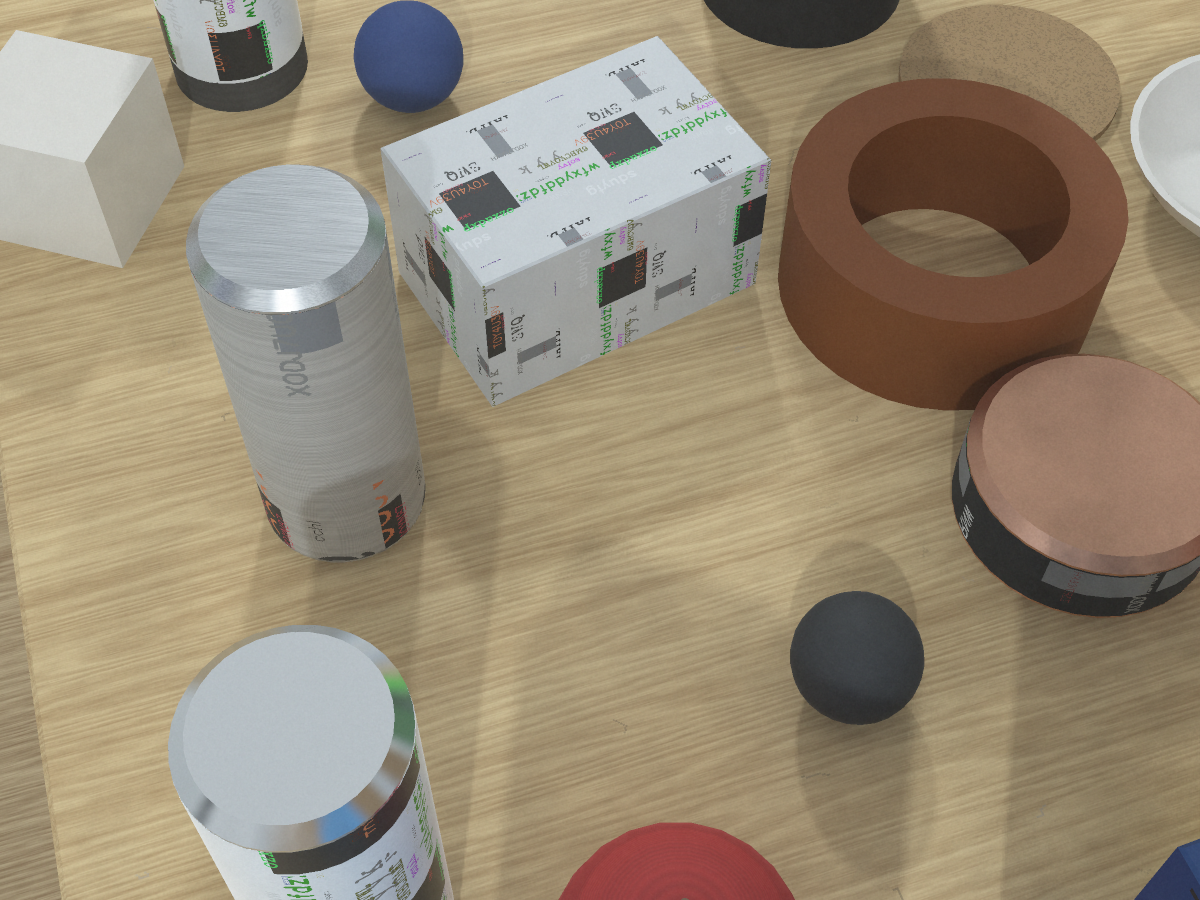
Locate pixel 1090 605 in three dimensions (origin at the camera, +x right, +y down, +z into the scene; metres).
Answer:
(0.153, 0.049, 0.499)

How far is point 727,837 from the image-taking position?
41.5 cm

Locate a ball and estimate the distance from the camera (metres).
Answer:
[857, 657], 0.459 metres

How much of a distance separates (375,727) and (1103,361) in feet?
0.966

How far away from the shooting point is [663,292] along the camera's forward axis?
559 mm

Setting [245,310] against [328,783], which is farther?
[245,310]

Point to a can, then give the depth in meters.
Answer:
(1083, 485), 0.496 meters

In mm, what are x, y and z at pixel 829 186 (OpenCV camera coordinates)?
(79, -91, 550)

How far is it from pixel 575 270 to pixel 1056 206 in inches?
6.92

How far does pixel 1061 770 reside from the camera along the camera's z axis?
479 mm

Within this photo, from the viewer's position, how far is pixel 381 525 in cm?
50.5

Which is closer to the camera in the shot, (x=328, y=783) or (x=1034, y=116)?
(x=328, y=783)

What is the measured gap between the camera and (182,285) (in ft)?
1.924

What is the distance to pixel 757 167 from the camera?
534mm

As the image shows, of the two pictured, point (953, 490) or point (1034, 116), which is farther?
point (1034, 116)

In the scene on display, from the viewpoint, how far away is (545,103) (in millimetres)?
549

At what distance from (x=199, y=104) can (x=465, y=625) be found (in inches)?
10.39

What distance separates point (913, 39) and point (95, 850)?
1.452ft

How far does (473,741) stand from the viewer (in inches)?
19.05
